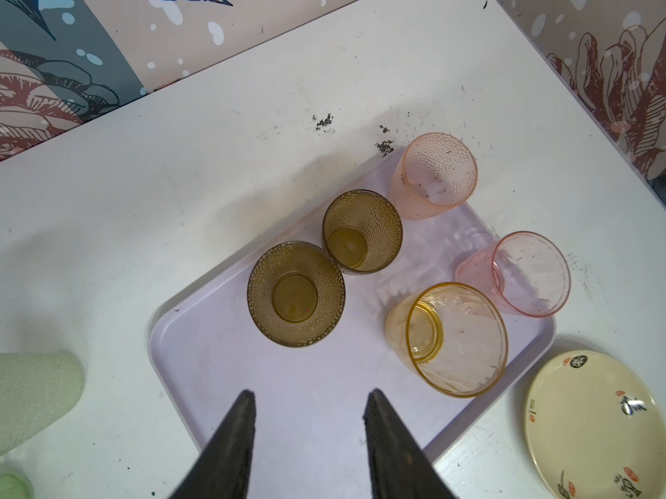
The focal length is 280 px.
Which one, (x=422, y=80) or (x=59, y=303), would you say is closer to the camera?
(x=59, y=303)

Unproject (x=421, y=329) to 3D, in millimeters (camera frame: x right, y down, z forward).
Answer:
(96, 82, 323)

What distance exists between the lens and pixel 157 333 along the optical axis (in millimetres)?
281

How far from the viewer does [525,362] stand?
0.327 meters

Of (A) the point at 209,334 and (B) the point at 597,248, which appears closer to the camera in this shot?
(A) the point at 209,334

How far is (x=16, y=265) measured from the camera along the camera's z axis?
0.923ft

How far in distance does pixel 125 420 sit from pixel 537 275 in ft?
1.436

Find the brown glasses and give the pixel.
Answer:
(295,298)

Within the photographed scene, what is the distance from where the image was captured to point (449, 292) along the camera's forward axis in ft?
0.886

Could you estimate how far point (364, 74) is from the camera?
386 mm

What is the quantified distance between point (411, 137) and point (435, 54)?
0.132 metres

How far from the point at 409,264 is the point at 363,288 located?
0.202 feet

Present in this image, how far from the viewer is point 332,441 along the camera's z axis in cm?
29.1

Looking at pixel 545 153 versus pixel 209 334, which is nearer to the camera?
pixel 209 334

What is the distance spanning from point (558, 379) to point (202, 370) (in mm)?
384

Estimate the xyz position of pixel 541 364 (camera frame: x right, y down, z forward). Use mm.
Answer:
(231, 119, 338)

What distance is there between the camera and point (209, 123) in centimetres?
34.3

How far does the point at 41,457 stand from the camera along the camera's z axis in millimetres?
254
